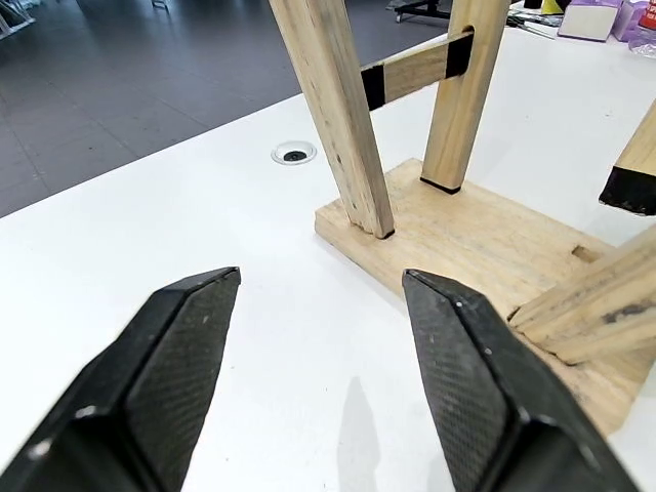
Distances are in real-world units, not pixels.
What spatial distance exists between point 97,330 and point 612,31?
40.66 inches

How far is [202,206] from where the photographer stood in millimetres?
329

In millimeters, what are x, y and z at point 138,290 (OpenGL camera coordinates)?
(-157, -24, -258)

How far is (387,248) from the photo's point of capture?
242mm

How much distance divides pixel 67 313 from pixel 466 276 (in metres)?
0.308

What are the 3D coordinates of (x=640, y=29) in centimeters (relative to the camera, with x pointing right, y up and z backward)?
(60.3, 44.9, -57.4)

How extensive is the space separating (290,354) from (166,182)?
267 mm

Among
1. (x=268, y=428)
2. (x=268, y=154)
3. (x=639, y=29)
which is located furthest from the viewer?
(x=639, y=29)

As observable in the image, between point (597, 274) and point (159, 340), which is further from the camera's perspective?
point (597, 274)

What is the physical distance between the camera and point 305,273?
0.262 meters

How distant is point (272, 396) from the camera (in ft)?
0.649

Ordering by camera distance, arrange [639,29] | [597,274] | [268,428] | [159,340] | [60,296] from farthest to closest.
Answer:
[639,29] → [60,296] → [268,428] → [597,274] → [159,340]

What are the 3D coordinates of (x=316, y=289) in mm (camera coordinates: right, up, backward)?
(-9, -22, -251)

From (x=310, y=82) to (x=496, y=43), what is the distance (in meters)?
0.127

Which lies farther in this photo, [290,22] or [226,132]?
[226,132]

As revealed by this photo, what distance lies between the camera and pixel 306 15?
0.458 ft

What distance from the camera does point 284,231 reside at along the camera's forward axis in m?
0.299

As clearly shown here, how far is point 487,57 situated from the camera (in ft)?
0.665

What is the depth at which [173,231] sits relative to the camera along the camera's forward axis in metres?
0.305

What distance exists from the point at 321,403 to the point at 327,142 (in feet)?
0.553

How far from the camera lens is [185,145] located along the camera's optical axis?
0.417m

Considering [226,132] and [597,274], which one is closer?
[597,274]

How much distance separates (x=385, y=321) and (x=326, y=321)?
0.044 meters
